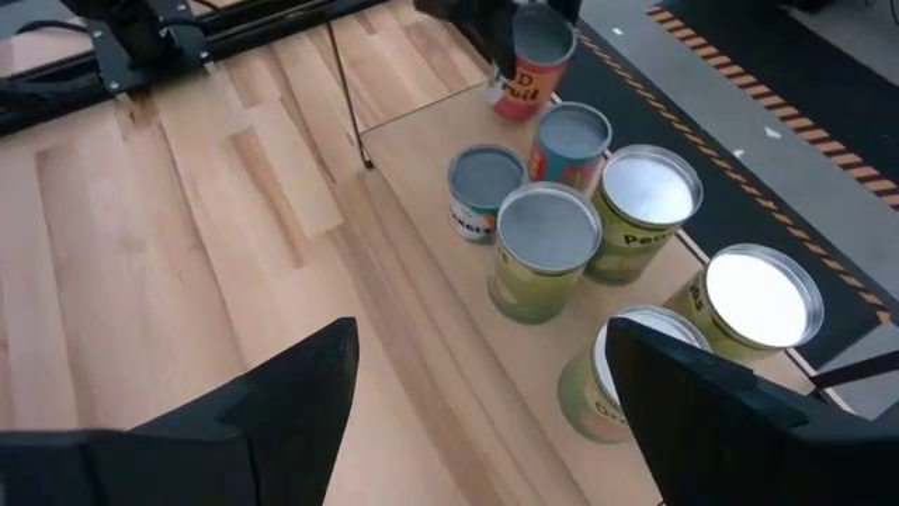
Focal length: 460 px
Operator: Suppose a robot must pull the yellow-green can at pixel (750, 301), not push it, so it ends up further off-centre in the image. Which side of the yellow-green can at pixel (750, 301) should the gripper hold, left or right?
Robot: right
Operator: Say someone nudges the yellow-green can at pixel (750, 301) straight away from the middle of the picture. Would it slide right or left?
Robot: right
